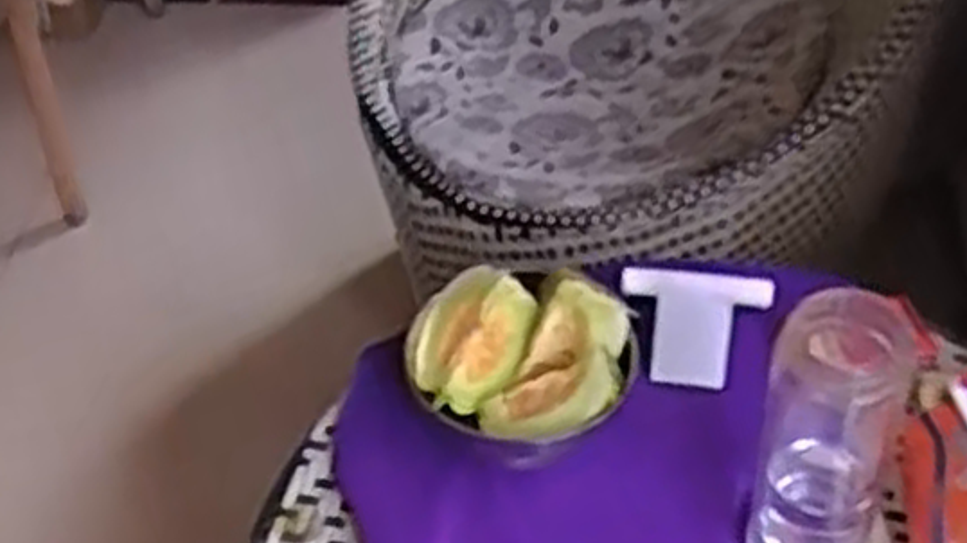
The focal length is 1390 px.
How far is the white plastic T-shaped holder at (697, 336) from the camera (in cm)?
93.8
